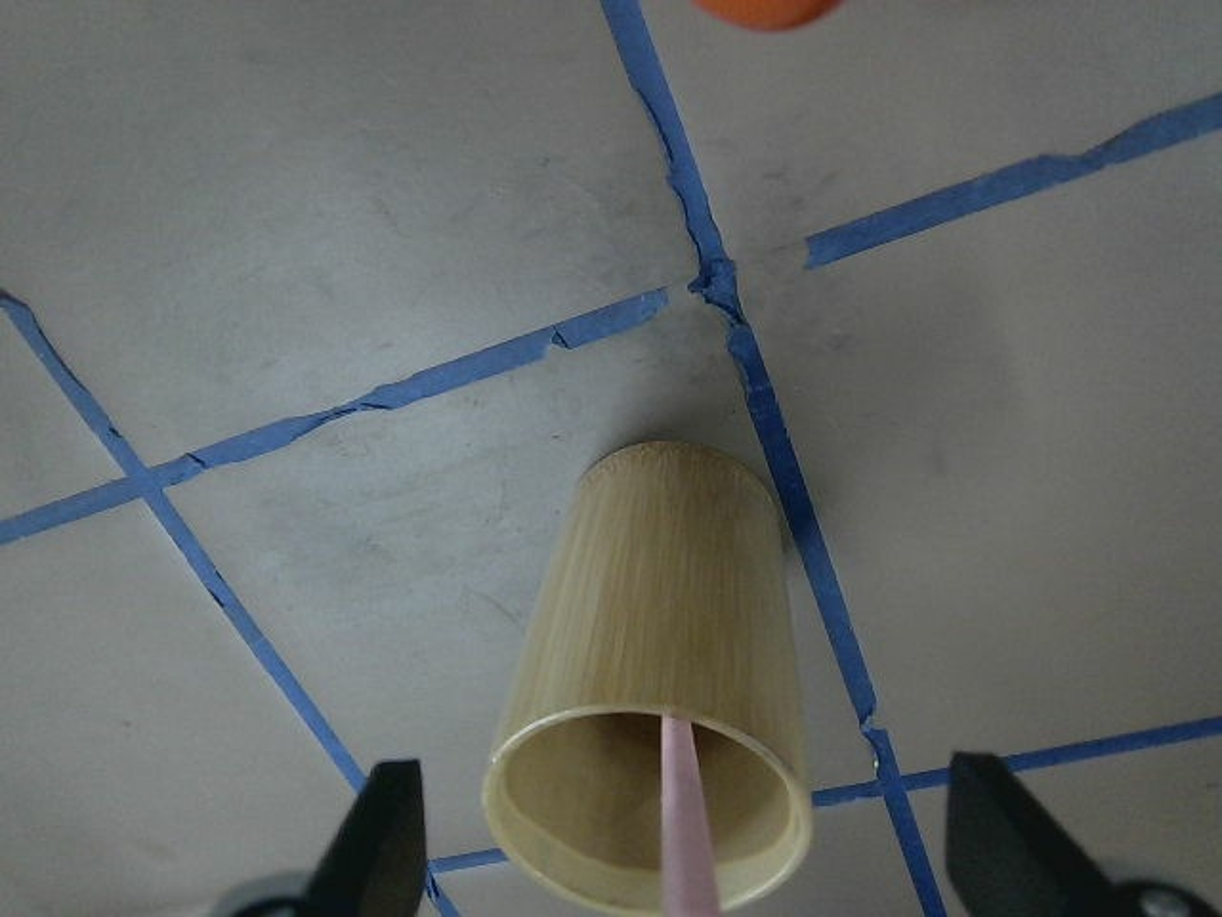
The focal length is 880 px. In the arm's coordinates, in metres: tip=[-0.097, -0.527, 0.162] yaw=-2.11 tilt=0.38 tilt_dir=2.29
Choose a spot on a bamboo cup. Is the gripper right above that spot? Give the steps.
Bamboo cup: at (663, 610)
Going straight down, the gripper lands at: (707, 419)
Gap right in the image ≈ -0.008 m
Gap up in the image ≈ -0.016 m
Image right, in the arm's axes = (cos(yaw), sin(yaw)) = (cos(-2.11), sin(-2.11)) = (-0.513, -0.858)
Image up, in the arm's axes = (-sin(yaw), cos(yaw)) = (0.858, -0.513)
Move = gap right × image right + gap up × image up = -0.008 × (-0.513, -0.858) + (-0.016) × (0.858, -0.513) = (-0.010, 0.015) m
New position = tip + move = (-0.097, -0.527) + (-0.010, 0.015) = (-0.107, -0.512) m
Distance to move = √((-0.010)² + 0.015²) = 0.018 m
Lined up (within 0.02 m)? 0.018 < 0.02, so yes
